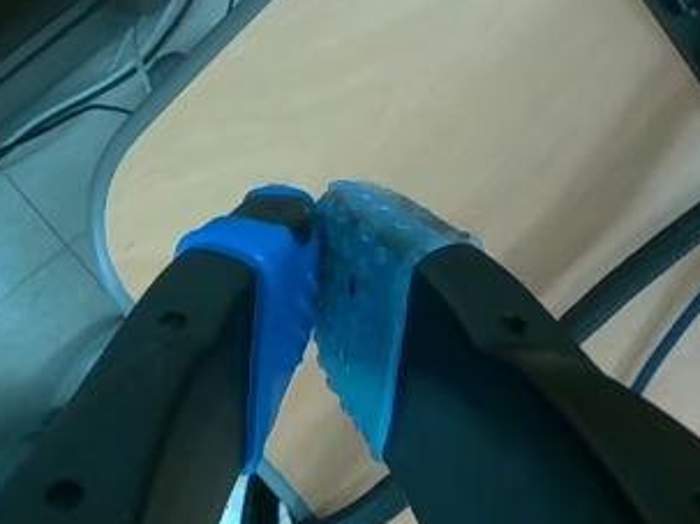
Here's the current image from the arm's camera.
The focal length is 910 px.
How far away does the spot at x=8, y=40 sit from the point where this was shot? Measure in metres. 0.497 meters
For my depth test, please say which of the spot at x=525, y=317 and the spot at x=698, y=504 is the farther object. The spot at x=525, y=317
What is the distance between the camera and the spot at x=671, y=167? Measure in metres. 0.388 meters
